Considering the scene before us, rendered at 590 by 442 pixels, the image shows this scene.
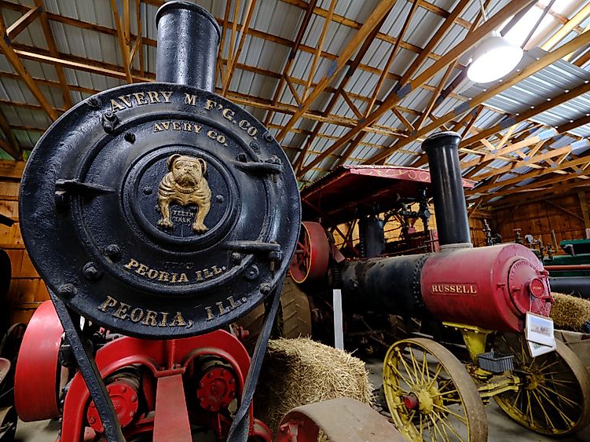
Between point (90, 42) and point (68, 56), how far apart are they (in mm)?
544

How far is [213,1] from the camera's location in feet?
15.2

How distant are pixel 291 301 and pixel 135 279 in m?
3.07

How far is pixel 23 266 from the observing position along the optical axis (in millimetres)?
6355

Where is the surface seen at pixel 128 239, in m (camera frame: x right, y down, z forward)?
(-0.61, 0.07, 1.08)

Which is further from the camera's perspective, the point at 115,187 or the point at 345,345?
the point at 345,345

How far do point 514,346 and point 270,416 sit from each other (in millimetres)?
2803

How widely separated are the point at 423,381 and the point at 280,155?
7.33 ft

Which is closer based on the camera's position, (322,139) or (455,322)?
(455,322)

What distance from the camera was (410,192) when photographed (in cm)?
439

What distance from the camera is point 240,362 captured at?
5.59 ft

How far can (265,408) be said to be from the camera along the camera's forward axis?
8.10ft

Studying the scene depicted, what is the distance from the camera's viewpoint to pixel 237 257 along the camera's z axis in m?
1.22

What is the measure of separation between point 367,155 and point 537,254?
18.2 feet

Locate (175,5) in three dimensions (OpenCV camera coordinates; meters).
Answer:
(-0.62, -1.12, 1.54)

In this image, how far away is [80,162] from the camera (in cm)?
106

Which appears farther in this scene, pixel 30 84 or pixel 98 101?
pixel 30 84

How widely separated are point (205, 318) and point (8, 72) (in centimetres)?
705

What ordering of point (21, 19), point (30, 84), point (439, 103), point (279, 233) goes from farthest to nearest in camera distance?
1. point (439, 103)
2. point (30, 84)
3. point (21, 19)
4. point (279, 233)

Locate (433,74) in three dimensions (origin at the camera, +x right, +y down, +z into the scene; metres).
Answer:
(2.26, -2.40, 4.94)

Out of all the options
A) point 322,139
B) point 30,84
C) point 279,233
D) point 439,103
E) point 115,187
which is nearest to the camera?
point 115,187

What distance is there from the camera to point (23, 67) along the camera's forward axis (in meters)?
4.29

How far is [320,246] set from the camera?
423cm
